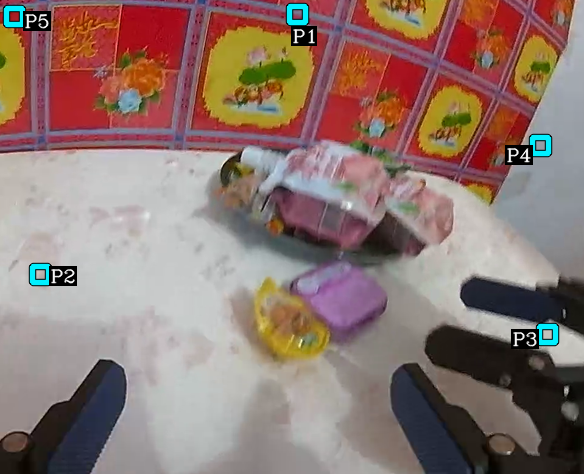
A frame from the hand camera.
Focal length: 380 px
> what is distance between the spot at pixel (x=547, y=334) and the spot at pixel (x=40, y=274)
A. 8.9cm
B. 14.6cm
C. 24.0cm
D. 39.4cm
D
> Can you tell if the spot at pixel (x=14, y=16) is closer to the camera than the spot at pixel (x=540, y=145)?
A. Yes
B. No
A
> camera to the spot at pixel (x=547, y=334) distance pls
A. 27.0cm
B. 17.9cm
A
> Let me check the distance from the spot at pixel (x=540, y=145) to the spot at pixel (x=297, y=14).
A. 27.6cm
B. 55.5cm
B
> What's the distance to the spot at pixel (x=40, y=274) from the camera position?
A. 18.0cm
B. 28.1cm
A
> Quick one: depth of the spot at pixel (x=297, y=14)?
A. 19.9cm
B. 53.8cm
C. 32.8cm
C
